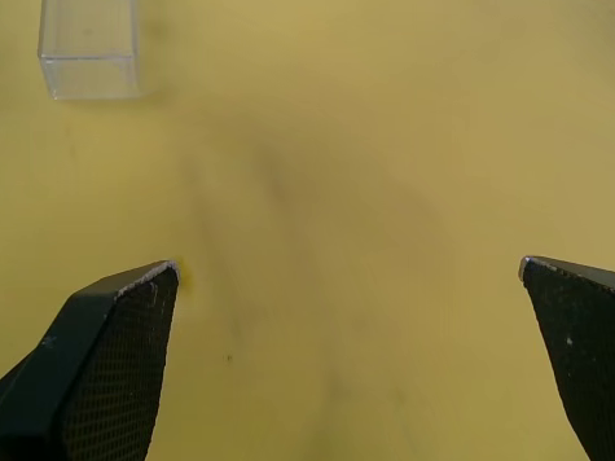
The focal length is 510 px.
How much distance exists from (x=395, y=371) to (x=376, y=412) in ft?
0.049

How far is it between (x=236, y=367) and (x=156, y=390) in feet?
0.215

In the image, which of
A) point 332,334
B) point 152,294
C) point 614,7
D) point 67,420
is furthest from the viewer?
point 614,7

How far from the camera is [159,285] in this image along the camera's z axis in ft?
0.300

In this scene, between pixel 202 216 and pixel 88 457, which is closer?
pixel 88 457

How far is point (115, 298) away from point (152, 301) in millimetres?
15

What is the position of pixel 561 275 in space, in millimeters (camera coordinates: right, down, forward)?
(45, 8, 89)

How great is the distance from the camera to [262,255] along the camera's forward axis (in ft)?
0.580

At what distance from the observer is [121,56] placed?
0.651 ft

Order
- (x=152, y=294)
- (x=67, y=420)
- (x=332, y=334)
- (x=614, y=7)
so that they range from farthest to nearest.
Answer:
(x=614, y=7) → (x=332, y=334) → (x=152, y=294) → (x=67, y=420)

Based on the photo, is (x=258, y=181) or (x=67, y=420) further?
(x=258, y=181)

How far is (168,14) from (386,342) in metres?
0.172

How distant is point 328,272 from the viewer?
7.01 inches

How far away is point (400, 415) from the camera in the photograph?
152 mm

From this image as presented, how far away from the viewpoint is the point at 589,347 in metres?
0.080

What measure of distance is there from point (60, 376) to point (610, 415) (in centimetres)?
7.6

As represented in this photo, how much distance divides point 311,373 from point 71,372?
10.4 centimetres

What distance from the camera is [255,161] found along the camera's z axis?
19.8 cm

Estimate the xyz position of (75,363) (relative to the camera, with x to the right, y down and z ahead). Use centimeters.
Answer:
(-2.8, 1.6, 6.2)

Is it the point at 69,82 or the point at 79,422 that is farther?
the point at 69,82

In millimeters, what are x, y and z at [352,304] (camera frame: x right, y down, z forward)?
(15, 25, 173)

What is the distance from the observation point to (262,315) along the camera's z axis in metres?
0.165

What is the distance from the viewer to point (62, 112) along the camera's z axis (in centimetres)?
19.1
